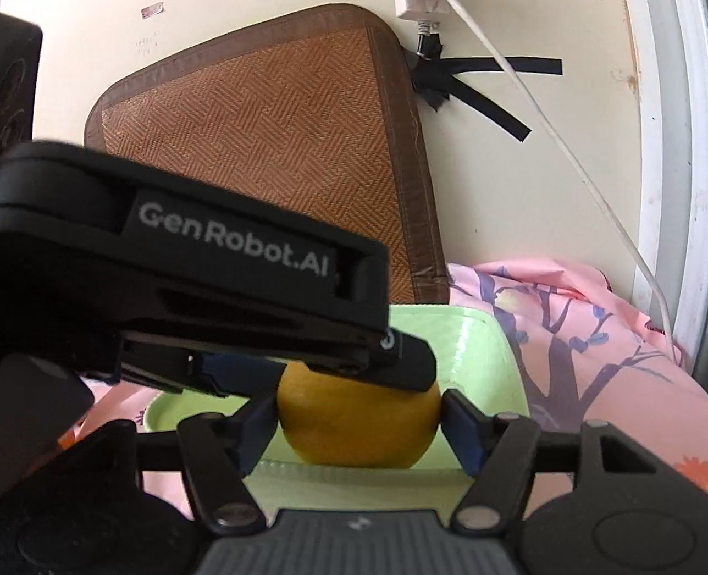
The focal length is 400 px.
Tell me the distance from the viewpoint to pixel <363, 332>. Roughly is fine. The depth is 8 cm.
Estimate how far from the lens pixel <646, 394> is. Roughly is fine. I'd say 22 cm.
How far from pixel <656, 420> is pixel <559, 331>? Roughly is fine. The distance is about 17 cm.
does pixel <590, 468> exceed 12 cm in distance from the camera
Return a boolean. false
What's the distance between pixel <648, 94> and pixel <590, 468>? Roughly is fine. Around 46 cm.
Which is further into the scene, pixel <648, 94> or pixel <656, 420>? Pixel <648, 94>, I'd say.
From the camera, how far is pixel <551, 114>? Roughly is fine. Close to 38 cm.
